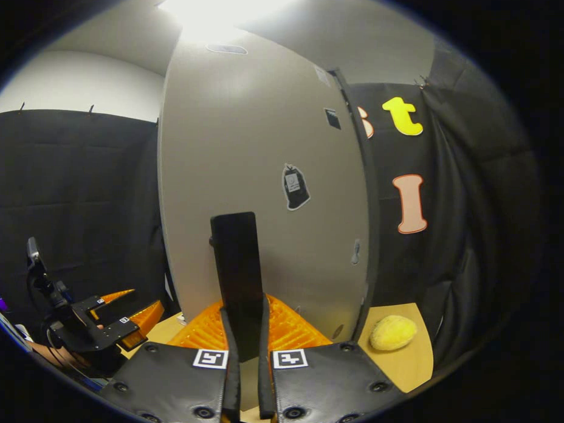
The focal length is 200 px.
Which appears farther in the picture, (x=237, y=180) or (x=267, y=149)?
(x=267, y=149)

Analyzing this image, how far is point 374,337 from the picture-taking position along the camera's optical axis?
470 mm

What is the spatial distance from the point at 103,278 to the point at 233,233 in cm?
120.2

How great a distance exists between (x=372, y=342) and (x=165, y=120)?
2.520 feet

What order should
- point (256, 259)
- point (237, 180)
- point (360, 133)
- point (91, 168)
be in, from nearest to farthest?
1. point (256, 259)
2. point (237, 180)
3. point (360, 133)
4. point (91, 168)

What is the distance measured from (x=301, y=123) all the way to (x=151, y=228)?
1.126 meters

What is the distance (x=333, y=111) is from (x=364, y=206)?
19.3cm

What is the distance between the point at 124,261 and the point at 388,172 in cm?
151.4

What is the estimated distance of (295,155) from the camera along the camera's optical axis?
20.7 centimetres

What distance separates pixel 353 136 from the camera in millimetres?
323

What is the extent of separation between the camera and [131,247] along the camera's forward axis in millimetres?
866

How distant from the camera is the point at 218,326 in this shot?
9.6 centimetres

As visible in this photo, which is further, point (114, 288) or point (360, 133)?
point (114, 288)

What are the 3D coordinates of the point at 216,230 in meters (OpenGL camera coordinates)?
(-0.041, -0.013, -0.116)

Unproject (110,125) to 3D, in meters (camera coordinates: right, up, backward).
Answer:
(-1.010, 0.622, -0.720)

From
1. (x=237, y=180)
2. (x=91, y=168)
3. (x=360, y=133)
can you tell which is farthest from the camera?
(x=91, y=168)

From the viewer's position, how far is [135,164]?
890mm

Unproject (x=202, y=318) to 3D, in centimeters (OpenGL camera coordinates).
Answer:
(-4.9, -8.1, -10.2)

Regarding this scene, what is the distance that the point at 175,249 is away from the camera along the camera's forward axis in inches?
4.68

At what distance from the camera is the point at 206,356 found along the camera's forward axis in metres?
0.058

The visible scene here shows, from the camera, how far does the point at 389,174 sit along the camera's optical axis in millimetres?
806

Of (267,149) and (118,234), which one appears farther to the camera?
(118,234)

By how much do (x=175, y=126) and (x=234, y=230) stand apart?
102 mm
